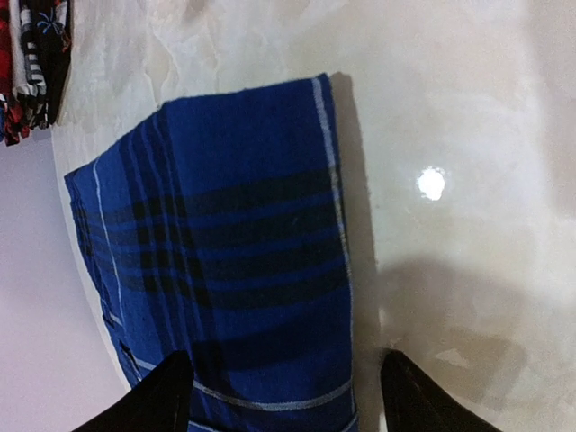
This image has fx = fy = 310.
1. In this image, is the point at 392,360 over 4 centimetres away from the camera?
yes
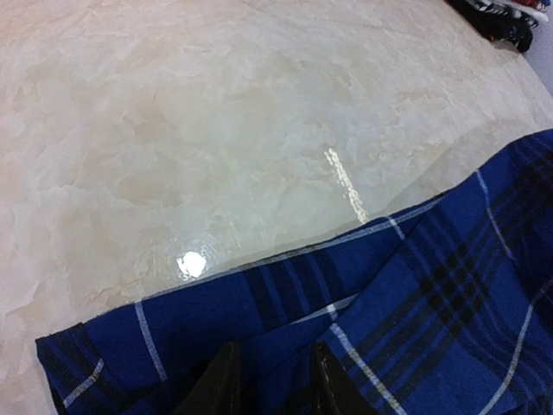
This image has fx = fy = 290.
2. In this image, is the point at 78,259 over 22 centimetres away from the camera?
no
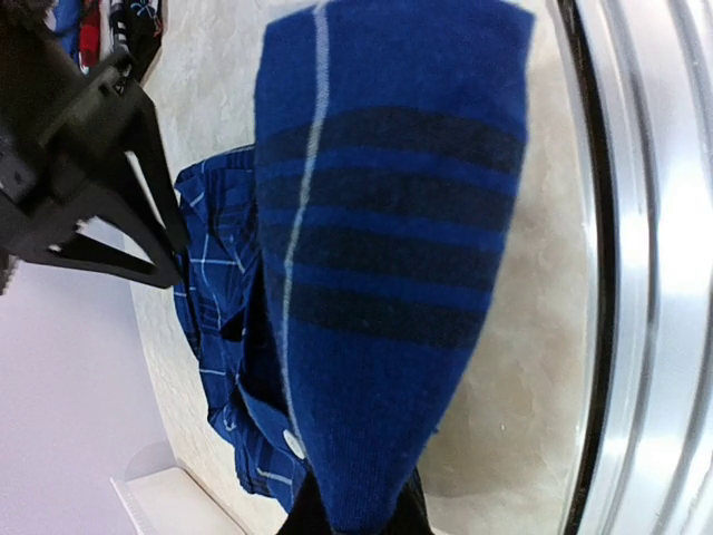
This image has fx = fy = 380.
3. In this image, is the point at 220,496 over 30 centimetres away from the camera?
yes
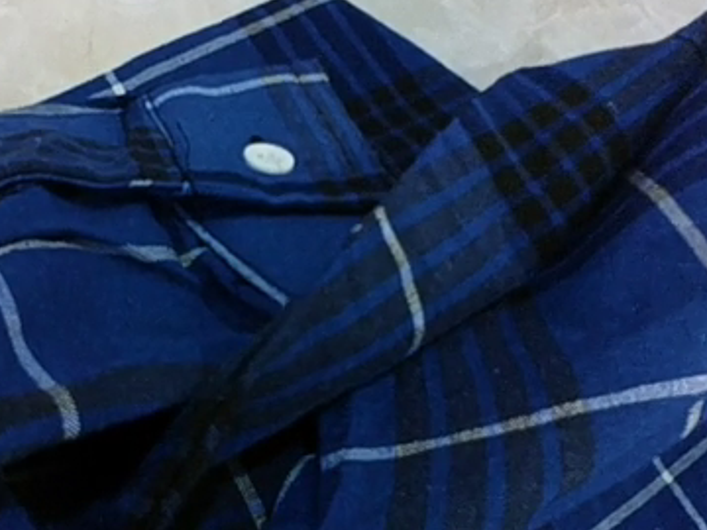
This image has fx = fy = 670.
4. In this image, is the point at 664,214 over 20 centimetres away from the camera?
no
